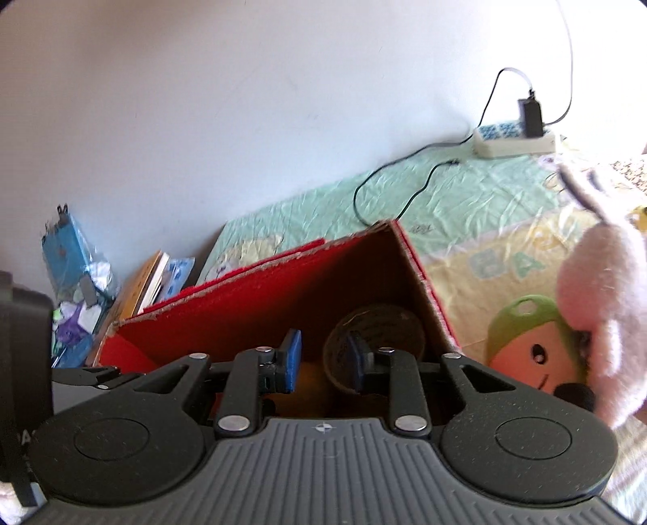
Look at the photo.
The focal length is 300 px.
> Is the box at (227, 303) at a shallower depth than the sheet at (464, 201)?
yes
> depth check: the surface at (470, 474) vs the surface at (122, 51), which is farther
surface at (122, 51)
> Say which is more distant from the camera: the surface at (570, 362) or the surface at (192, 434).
surface at (570, 362)
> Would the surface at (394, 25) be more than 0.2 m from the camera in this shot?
yes
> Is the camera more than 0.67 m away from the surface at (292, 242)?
no
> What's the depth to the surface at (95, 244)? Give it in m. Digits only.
0.703
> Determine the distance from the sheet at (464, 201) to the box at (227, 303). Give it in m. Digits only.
0.354
